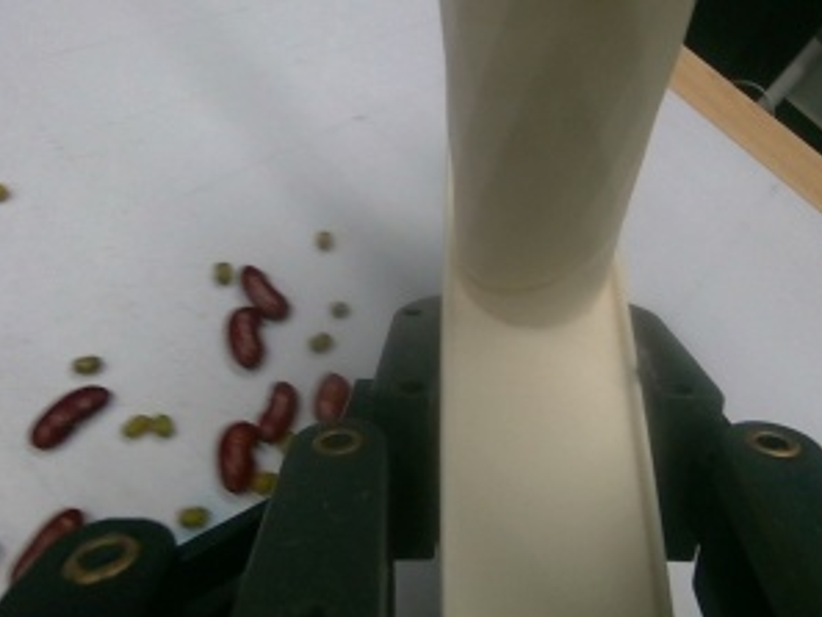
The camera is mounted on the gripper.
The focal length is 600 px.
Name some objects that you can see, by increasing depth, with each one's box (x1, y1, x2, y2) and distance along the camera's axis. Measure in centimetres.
- red kidney bean: [11, 509, 86, 581]; 10.9 cm
- red kidney bean: [30, 385, 111, 448]; 11.8 cm
- red kidney bean: [219, 421, 260, 492]; 12.6 cm
- red kidney bean: [257, 382, 299, 443]; 13.4 cm
- red kidney bean: [313, 374, 351, 423]; 14.1 cm
- red kidney bean: [227, 307, 266, 368]; 14.1 cm
- red kidney bean: [241, 266, 291, 321]; 15.0 cm

